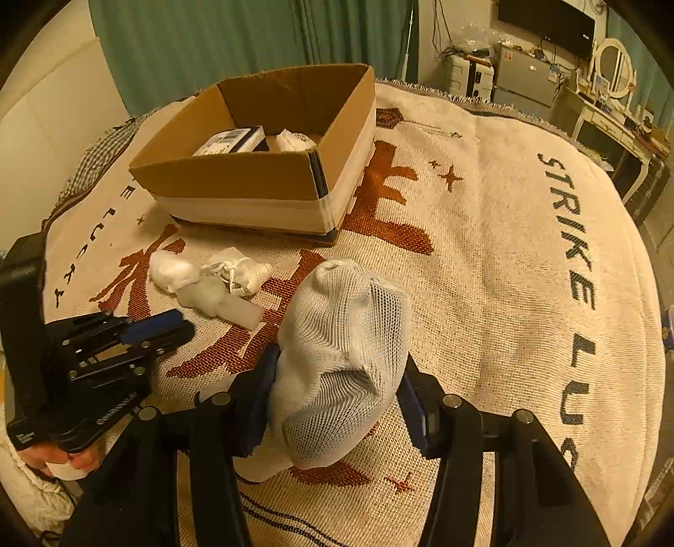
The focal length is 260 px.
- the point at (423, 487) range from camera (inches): 4.5
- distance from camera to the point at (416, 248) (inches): 8.5
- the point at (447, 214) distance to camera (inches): 9.0
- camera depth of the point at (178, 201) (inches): 8.2
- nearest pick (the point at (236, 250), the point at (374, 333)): point at (374, 333)
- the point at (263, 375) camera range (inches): 3.6
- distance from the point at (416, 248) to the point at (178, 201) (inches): 8.9
